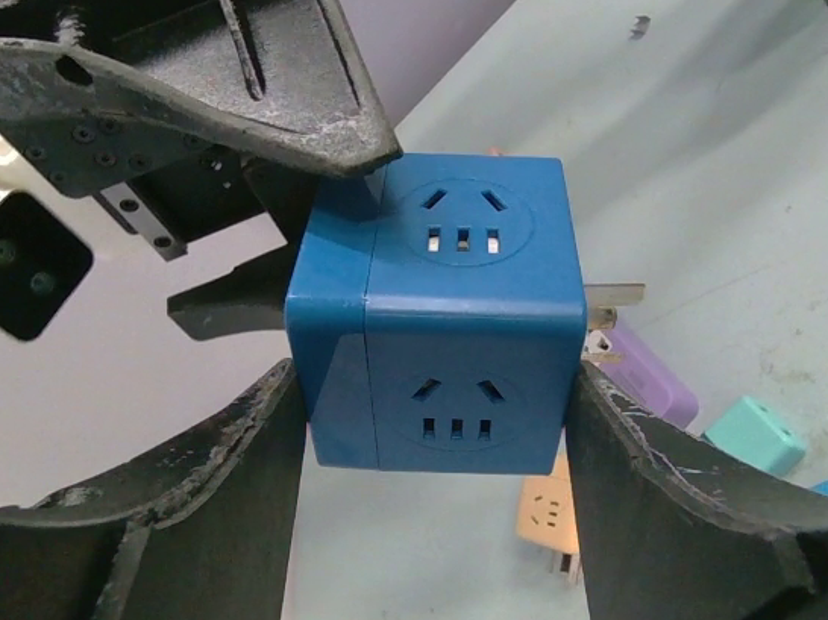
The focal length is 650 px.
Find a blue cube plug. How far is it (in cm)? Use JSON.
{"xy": [434, 300], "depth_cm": 12.5}
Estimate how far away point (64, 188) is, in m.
0.197
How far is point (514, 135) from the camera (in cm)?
64.6
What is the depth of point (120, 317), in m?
0.755
